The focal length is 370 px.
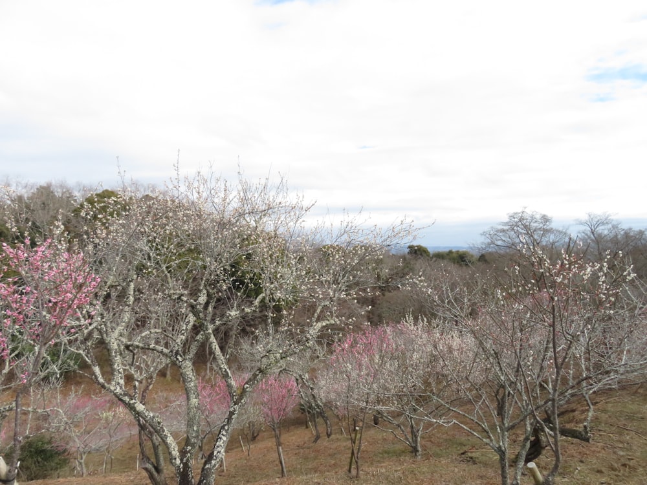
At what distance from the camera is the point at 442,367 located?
8.46 meters

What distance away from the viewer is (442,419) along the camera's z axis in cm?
645

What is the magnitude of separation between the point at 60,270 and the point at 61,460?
991 cm

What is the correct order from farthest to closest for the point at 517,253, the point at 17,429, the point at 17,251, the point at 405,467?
the point at 405,467
the point at 517,253
the point at 17,251
the point at 17,429

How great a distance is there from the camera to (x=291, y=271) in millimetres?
8227

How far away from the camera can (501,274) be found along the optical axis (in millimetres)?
16656

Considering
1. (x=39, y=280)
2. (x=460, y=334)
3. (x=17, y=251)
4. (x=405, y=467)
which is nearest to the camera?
(x=39, y=280)

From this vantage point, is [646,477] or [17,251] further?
[646,477]

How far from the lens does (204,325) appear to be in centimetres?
703

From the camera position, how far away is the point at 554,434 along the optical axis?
4.25 meters

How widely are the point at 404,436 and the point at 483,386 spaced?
4.40 metres

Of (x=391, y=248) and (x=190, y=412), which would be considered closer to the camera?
(x=190, y=412)

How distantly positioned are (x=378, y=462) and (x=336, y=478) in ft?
9.05

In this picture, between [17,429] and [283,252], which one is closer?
[17,429]

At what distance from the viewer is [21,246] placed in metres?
4.95

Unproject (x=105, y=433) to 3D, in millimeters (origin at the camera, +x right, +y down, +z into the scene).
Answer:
(-7360, 6463, 12656)

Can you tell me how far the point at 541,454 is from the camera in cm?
844

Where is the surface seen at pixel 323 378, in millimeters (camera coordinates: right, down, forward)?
(13, 5332, 14656)

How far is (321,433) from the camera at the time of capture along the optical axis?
1581cm

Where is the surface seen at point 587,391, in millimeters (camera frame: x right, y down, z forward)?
(3477, 1967, 4938)

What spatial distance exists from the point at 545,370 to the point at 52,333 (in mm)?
6391

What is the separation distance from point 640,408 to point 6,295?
14.9m

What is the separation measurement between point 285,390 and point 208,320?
6.89 metres
